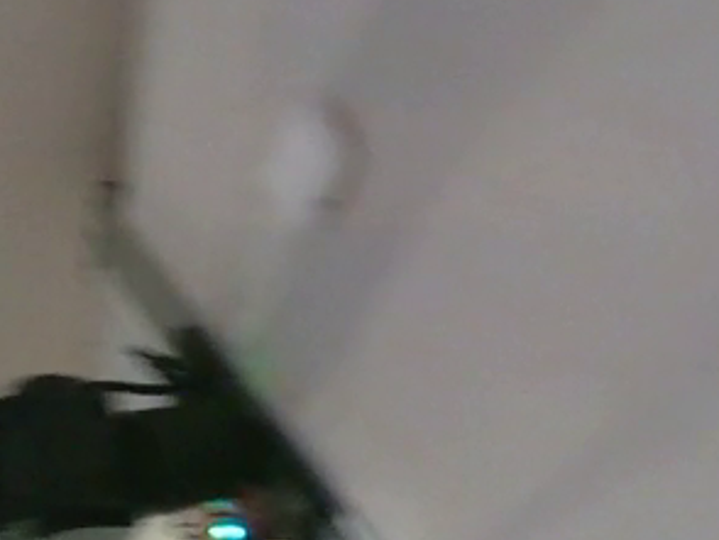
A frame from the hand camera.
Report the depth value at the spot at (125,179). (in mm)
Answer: 748mm
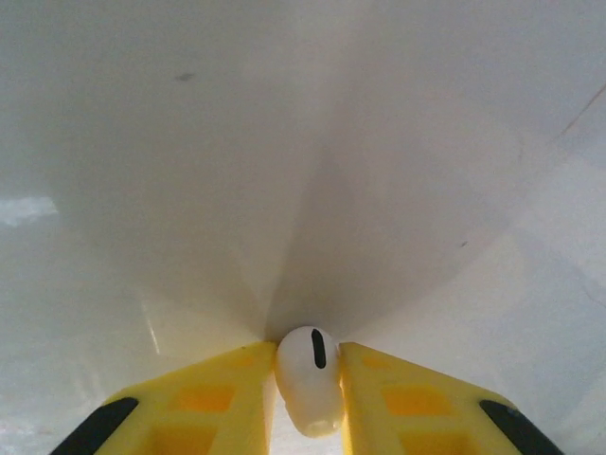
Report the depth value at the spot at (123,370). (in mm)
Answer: 82mm
